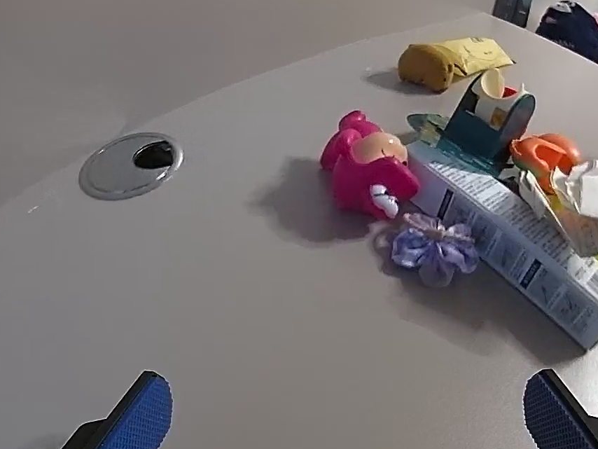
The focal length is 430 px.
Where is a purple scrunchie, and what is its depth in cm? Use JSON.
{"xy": [431, 247], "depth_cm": 19.9}
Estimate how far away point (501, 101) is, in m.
0.227
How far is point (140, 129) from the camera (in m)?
0.260
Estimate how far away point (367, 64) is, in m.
0.360
